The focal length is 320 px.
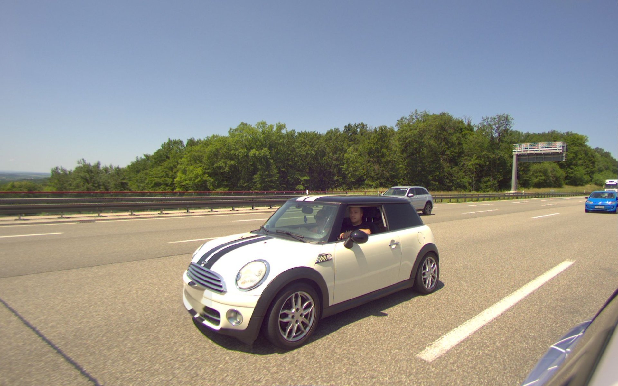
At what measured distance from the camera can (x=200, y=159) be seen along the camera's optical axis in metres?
74.8

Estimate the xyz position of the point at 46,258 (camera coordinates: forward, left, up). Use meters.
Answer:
(6.70, 5.42, -1.40)

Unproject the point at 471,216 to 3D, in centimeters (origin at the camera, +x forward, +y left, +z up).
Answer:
(1726, -899, -142)

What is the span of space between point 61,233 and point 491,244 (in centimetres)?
1312

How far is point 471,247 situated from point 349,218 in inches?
186

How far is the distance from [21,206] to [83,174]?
52.5 metres

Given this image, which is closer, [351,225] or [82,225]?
[351,225]

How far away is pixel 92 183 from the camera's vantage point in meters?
54.0

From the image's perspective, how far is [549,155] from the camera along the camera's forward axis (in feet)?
180

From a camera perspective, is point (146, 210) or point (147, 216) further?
point (146, 210)

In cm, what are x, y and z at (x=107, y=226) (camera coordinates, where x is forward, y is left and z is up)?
(1214, 748, -137)

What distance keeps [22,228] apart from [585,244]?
18.0m

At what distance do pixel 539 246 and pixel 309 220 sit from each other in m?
7.13

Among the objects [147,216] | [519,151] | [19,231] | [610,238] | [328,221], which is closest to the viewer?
[328,221]

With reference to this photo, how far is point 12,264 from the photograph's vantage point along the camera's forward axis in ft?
20.2

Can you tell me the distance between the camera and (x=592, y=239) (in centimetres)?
951

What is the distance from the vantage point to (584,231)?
11.2m

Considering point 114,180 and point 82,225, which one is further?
point 114,180

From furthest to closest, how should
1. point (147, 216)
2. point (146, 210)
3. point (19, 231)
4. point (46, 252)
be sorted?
point (146, 210) > point (147, 216) > point (19, 231) > point (46, 252)

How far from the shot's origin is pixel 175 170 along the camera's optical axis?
7981 cm

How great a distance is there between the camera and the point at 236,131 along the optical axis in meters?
69.5

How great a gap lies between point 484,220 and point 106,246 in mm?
15195

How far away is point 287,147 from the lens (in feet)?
231
